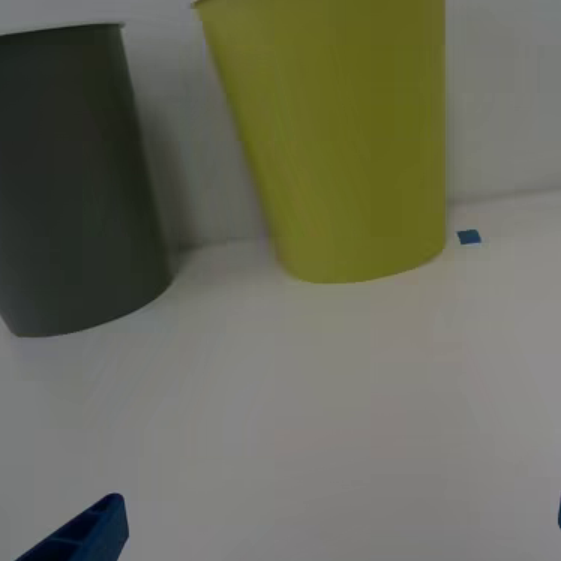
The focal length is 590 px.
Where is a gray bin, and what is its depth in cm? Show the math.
Location: (69, 204)
Edge pixels: (42, 30), (85, 327)
Span in pixels = √((85 − 42)² + (327 − 30)²) = 300 px
Real span ≈ 22.8 cm
Distance from the camera = focal length × real span ÷ span in pixels = 590 × 22.8 ÷ 300 = 44.8 cm
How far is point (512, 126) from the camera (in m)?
0.609
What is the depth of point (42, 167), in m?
0.440
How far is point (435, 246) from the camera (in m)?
0.517
